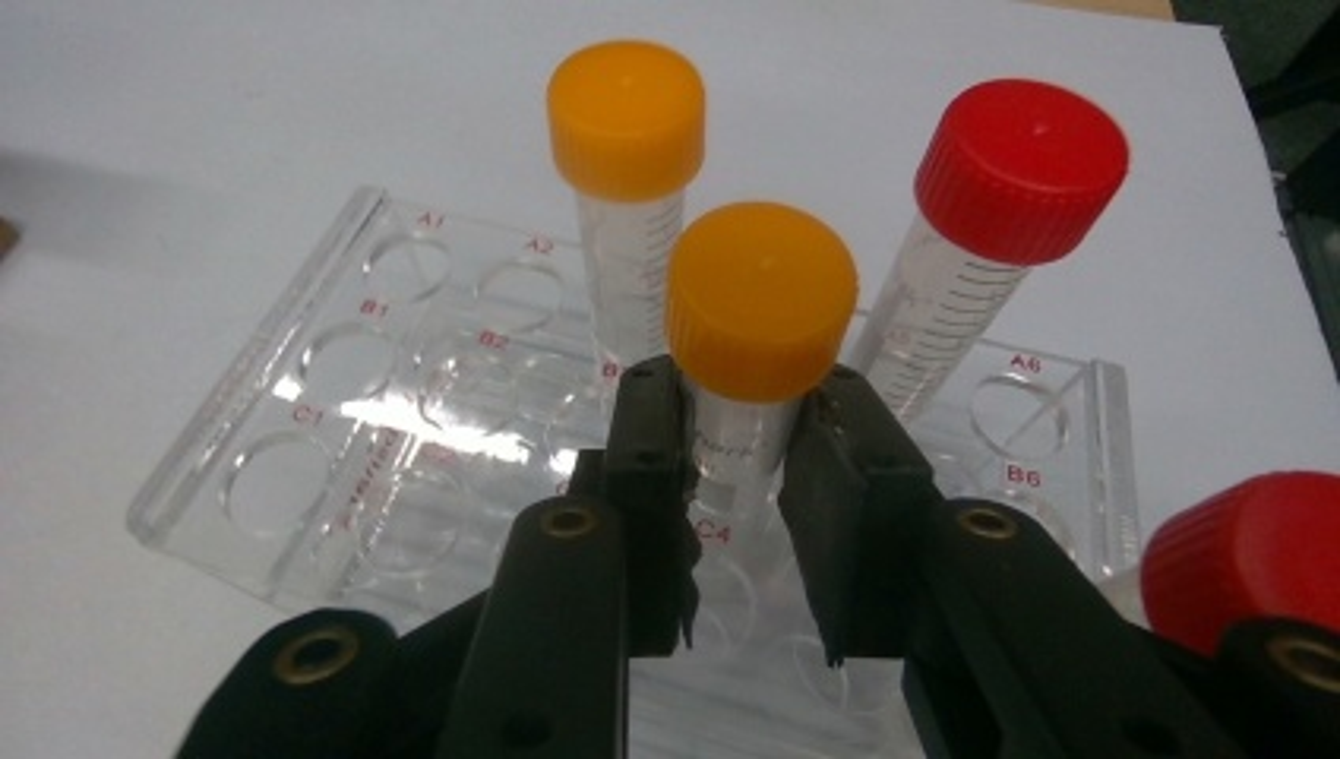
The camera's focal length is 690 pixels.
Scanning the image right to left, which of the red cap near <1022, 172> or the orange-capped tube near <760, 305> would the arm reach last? the orange-capped tube
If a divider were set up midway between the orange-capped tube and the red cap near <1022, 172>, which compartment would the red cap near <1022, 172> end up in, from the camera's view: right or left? right
